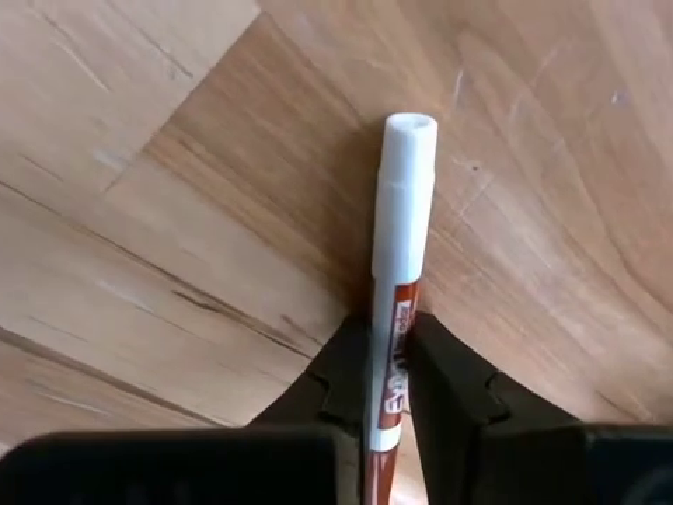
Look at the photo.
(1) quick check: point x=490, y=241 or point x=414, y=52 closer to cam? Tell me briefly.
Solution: point x=414, y=52
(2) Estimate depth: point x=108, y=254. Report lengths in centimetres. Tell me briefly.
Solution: Estimated at 8.7 centimetres.
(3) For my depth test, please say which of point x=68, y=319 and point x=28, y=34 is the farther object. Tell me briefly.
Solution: Point x=68, y=319, it's more distant.
